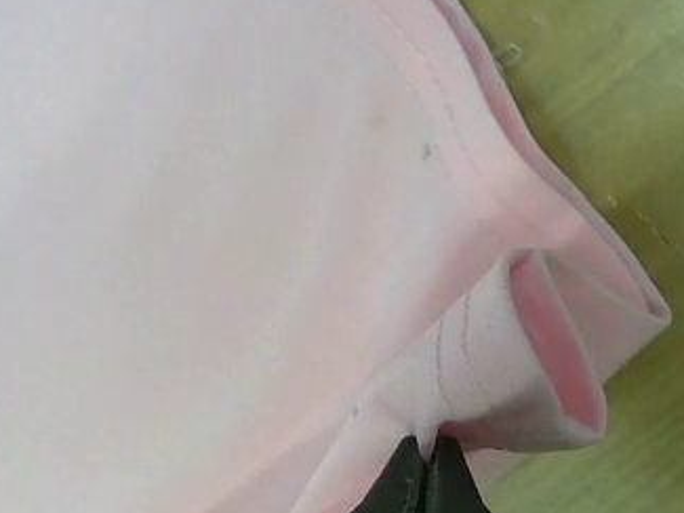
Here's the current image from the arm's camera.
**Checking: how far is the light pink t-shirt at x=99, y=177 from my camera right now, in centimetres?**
22.0 cm

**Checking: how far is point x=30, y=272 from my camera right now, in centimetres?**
23.3 cm

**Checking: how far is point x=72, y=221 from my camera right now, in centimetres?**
22.5 cm

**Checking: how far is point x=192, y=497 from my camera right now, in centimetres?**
22.4 cm

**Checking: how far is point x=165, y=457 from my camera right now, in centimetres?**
22.6 cm

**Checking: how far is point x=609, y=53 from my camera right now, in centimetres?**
16.8 cm

